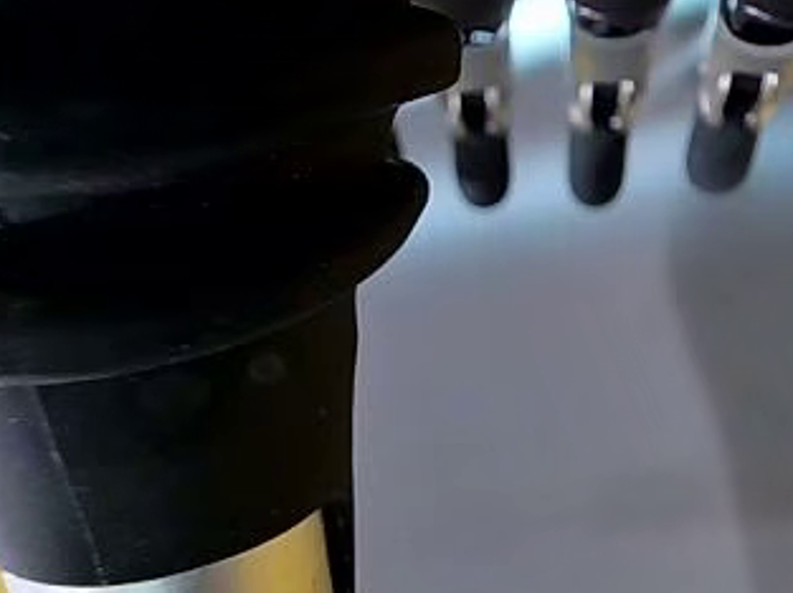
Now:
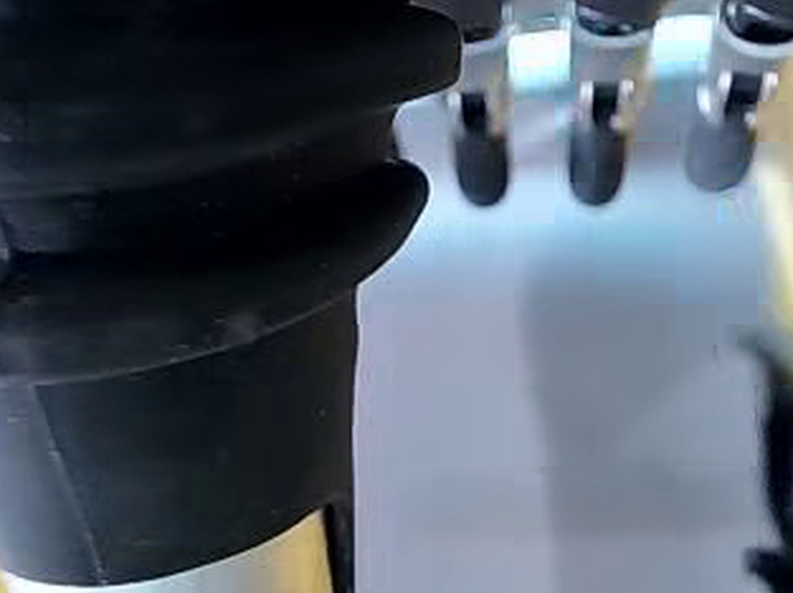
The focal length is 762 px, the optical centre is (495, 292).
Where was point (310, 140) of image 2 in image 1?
on the gripper
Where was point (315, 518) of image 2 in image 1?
on the gripper
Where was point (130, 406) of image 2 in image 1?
on the gripper
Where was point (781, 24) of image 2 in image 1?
on the gripper
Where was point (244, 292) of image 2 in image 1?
on the gripper
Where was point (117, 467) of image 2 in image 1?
on the gripper
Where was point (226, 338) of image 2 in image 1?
on the gripper
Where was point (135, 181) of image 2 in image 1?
on the gripper
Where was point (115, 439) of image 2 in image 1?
on the gripper
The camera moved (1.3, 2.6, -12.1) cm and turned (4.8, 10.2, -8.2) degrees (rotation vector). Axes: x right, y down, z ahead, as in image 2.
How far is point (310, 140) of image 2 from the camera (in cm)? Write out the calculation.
Same point in image 1: it moves with the camera, so can't triangulate
Depth: about 6.2 cm
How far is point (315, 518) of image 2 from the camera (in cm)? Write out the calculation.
Same point in image 1: it moves with the camera, so can't triangulate
Depth: about 9.2 cm
